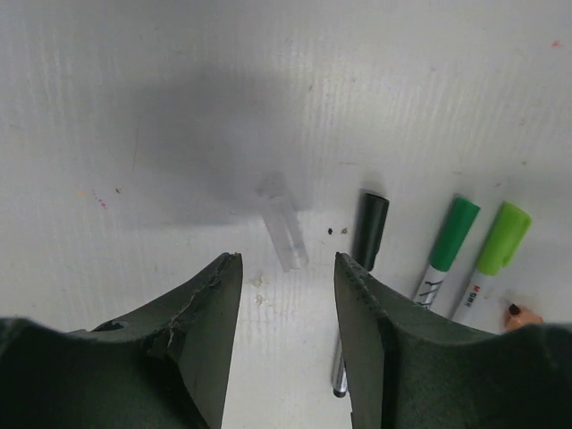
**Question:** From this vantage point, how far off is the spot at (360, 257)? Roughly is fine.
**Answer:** Around 18 cm.

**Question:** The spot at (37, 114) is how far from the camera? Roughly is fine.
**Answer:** Around 14 cm.

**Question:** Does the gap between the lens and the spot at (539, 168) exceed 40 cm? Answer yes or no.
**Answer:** No.

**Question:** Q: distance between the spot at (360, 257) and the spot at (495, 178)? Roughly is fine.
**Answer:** Around 8 cm.

